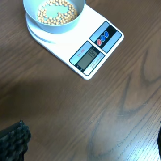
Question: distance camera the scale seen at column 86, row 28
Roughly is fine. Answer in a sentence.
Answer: The scale seen at column 86, row 28 sits 35 centimetres from the camera.

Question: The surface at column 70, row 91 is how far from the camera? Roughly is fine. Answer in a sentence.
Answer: The surface at column 70, row 91 sits 33 centimetres from the camera.

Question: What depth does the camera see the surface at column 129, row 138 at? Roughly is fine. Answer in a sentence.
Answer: The image puts the surface at column 129, row 138 at a depth of 30 centimetres.

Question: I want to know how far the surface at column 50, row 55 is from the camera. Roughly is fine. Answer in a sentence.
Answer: As far as I can tell, the surface at column 50, row 55 is 35 centimetres from the camera.

